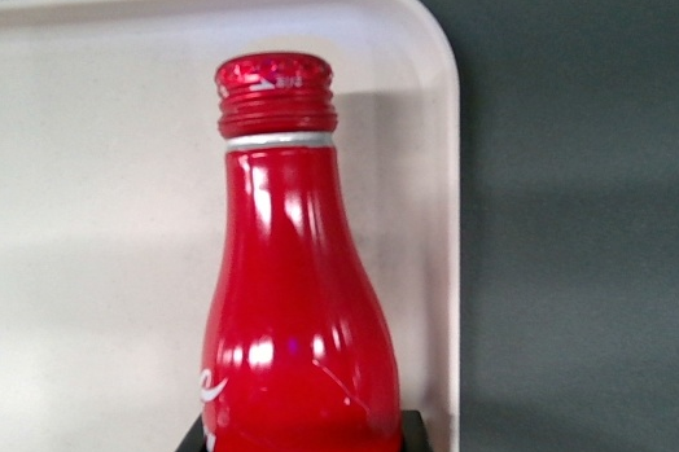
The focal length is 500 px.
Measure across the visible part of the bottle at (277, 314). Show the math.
Physical span ≈ 4.0 cm
Edges: (207, 319), (378, 308)
Apparent span = sqrt((378 - 207)^2 + (319 - 308)^2) = 171 px
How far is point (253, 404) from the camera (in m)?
0.107
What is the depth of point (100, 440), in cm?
18.2
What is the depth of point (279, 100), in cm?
10.6
